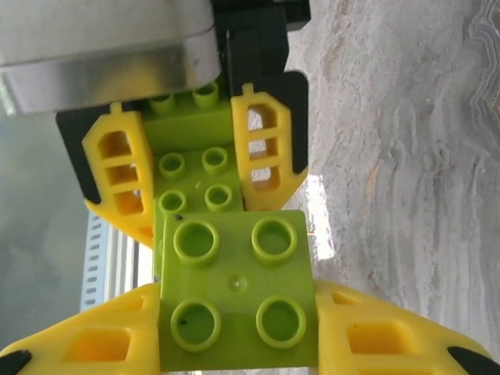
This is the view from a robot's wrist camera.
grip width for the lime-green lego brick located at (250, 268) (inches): 1.2
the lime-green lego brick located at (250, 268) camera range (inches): 3.2
